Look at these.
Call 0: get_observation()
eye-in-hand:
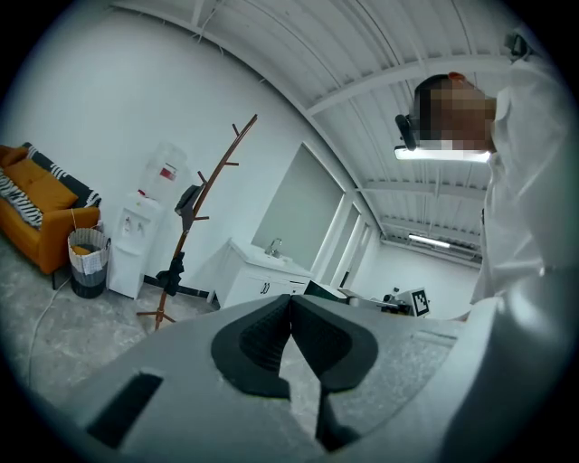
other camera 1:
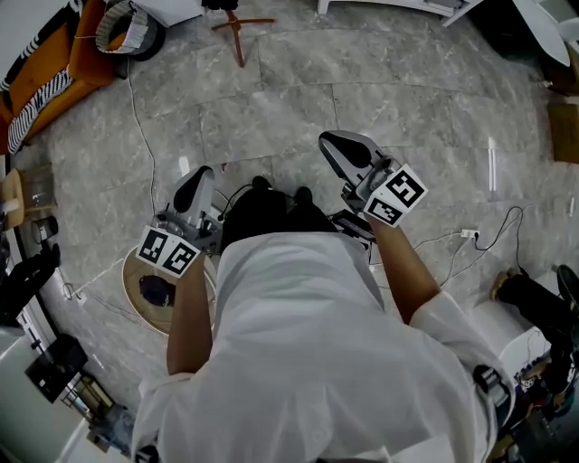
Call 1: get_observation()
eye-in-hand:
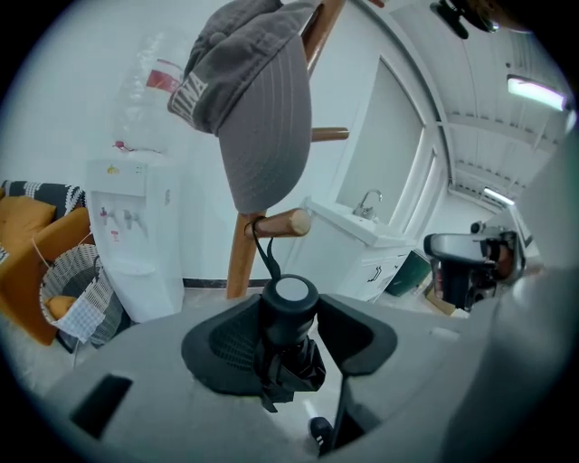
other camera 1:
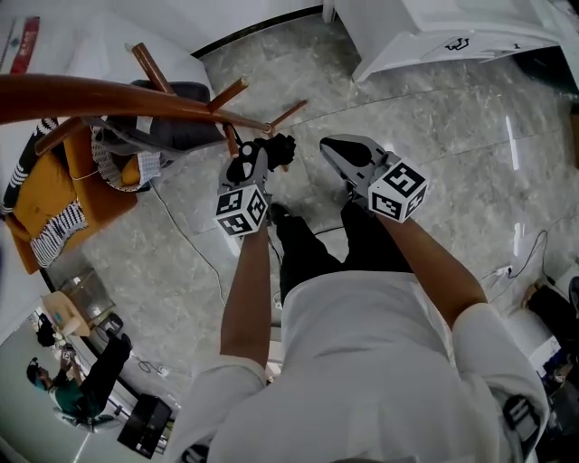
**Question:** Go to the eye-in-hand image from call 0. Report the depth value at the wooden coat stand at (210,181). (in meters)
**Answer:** 0.74

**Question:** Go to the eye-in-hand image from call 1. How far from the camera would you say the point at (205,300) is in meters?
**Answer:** 0.82

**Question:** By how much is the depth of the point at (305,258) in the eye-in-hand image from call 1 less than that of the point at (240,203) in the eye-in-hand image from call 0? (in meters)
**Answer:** 0.56

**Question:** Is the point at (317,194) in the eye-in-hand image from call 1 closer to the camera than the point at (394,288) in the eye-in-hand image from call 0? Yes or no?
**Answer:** Yes.

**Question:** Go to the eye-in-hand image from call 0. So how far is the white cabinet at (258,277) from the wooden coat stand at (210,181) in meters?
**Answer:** 0.91

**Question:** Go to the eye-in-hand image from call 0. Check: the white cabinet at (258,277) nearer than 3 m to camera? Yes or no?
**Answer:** Yes.

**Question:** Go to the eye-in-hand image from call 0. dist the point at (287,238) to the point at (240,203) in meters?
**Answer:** 0.93

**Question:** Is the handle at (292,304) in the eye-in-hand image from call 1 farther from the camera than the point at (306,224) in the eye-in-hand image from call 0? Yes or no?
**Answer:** No.

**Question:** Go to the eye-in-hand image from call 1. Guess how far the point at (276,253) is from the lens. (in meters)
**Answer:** 0.99

